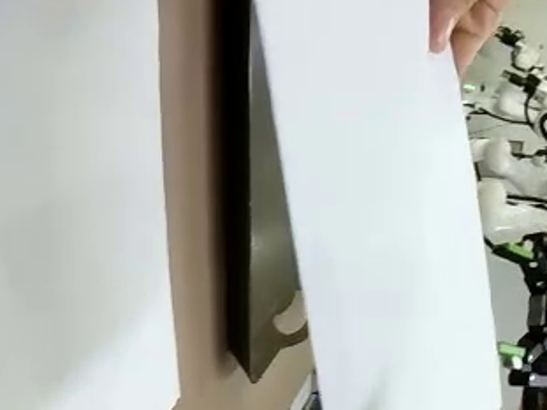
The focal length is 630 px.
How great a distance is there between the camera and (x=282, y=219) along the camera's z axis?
2.110 feet

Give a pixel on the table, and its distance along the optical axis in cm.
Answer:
(199, 164), 45.8 cm

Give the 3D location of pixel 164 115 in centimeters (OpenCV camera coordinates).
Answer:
(-7.1, -5.8, 40.4)

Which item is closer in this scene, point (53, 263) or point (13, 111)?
point (13, 111)

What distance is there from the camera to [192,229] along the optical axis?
462 mm

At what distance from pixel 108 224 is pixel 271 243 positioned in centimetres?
27.7

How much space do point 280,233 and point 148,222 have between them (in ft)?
0.834

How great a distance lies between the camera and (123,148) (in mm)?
365

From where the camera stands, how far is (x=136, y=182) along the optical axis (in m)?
0.381

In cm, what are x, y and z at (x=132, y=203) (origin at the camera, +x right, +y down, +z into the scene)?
(-8.6, -0.2, 38.1)

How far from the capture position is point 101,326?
36.0 cm

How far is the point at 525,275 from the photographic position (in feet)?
1.894

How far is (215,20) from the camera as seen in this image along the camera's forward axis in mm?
454

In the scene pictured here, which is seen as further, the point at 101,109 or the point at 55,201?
the point at 101,109

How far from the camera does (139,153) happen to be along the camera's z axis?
0.381 metres

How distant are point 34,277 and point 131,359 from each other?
120 mm

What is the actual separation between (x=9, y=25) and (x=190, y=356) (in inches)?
11.94

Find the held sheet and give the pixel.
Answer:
[361,252]

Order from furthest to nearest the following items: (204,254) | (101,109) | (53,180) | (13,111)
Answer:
(204,254)
(101,109)
(53,180)
(13,111)
